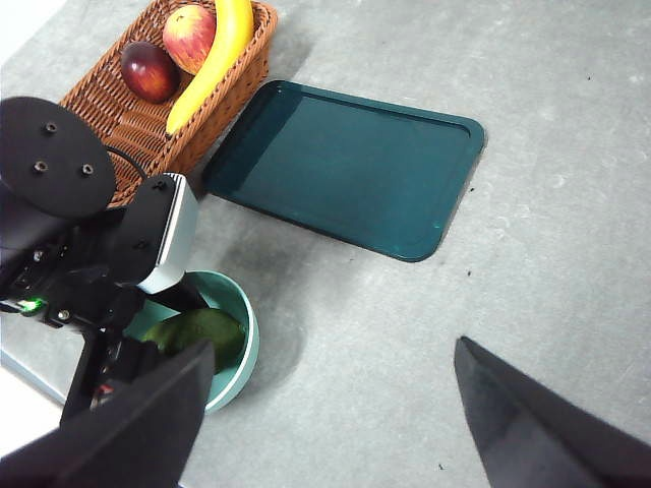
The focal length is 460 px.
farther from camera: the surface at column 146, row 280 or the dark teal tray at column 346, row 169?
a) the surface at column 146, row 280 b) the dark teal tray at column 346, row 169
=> b)
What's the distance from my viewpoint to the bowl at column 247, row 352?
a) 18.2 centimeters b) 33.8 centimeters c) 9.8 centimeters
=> b)
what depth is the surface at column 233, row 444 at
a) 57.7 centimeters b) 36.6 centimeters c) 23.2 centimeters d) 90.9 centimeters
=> b)
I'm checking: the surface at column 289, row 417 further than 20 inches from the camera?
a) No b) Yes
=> a)
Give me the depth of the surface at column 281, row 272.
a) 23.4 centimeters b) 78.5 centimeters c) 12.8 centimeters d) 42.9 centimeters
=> d)
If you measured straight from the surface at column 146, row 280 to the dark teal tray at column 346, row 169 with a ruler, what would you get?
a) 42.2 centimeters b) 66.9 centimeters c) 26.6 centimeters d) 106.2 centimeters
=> c)
